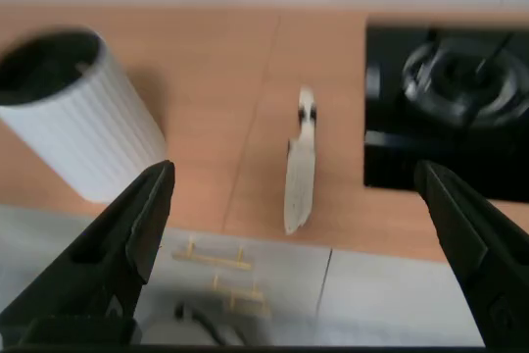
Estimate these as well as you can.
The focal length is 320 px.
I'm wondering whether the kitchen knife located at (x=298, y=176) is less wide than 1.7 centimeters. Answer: No.
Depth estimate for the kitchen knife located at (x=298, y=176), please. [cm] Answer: 43.6 centimeters.
